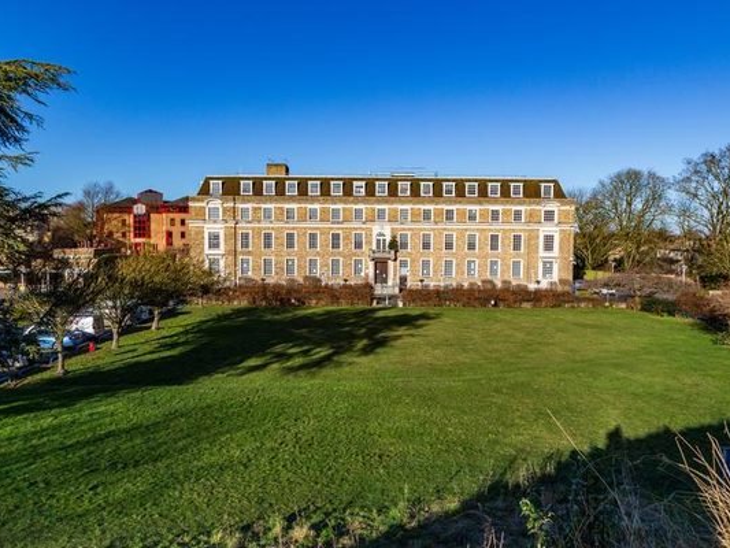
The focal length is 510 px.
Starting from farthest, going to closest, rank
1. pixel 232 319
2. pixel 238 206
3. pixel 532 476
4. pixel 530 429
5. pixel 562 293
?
pixel 238 206, pixel 562 293, pixel 232 319, pixel 530 429, pixel 532 476

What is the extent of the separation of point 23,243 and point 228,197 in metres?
40.2

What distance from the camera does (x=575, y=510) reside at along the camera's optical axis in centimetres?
378

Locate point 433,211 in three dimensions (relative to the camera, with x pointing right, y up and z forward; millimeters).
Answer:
(6475, 5938, 49144)

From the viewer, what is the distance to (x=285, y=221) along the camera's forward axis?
160ft

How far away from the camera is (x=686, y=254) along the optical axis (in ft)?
156

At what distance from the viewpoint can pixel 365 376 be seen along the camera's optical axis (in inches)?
652

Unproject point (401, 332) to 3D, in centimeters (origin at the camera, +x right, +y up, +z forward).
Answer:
(185, -293, 2601)

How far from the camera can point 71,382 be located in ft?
51.8

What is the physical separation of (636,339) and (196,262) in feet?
81.9

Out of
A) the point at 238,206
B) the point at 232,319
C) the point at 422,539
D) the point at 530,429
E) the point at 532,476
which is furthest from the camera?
the point at 238,206

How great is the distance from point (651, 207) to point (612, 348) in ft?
122

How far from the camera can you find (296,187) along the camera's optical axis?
49413mm

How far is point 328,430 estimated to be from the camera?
32.5 ft

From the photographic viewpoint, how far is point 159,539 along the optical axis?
553cm

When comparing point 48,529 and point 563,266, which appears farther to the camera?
point 563,266

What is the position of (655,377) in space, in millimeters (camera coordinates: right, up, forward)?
(8930, -3183, 16175)

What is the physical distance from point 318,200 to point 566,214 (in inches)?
914

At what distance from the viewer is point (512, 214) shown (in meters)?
49.0

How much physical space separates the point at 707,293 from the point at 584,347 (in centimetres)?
1875

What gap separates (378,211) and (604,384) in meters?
35.8

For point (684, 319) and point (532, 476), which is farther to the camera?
point (684, 319)

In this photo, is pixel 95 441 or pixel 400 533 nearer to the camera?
pixel 400 533
